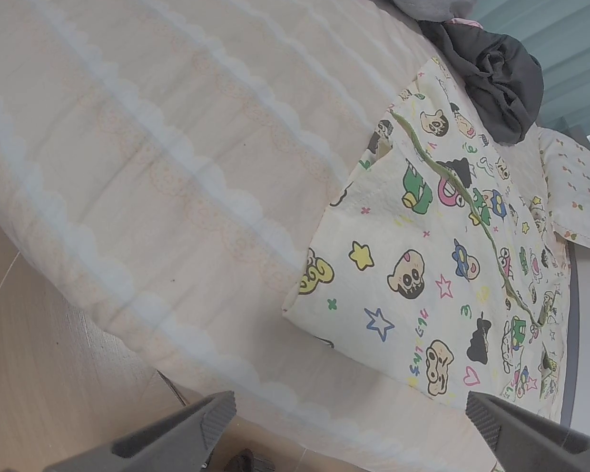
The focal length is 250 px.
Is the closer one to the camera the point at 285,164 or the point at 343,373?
the point at 343,373

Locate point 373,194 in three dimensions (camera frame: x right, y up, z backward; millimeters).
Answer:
(54, 30, -169)

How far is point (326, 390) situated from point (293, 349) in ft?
0.12

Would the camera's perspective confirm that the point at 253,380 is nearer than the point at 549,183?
Yes

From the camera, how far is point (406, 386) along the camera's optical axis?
15.6 cm

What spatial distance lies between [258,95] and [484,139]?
0.38m

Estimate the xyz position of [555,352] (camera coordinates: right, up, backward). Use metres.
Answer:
(0.579, -0.248, -0.315)

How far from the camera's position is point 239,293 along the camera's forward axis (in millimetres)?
138

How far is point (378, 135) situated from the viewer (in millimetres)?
219

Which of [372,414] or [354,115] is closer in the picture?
[372,414]

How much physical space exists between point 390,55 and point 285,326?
365 mm

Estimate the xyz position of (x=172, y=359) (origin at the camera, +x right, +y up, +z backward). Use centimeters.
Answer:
(-7.4, -6.8, -12.9)

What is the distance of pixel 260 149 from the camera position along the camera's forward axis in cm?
16.7

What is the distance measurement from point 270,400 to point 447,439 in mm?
189

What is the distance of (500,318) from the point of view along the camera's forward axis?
8.64 inches

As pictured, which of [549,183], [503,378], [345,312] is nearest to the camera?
[345,312]

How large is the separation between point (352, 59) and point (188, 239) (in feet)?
0.84

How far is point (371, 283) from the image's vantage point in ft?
0.55

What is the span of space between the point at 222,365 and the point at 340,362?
74 millimetres

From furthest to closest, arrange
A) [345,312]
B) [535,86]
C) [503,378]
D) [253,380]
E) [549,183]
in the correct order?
1. [549,183]
2. [535,86]
3. [503,378]
4. [345,312]
5. [253,380]

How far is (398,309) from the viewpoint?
17.1 cm

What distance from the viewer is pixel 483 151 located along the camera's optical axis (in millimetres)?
304

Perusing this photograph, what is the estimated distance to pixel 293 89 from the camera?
19.4 cm
